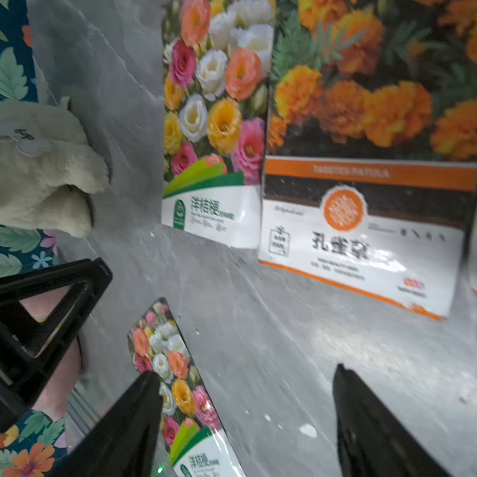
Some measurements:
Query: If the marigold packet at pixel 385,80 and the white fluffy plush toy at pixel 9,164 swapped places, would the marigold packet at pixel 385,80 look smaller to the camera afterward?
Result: yes
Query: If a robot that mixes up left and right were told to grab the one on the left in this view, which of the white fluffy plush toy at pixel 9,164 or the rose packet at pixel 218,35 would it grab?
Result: the rose packet
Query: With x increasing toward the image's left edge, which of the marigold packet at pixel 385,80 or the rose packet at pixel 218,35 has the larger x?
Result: the rose packet
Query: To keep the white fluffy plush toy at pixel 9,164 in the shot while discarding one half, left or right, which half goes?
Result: right
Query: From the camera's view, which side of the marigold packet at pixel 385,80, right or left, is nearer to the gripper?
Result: left
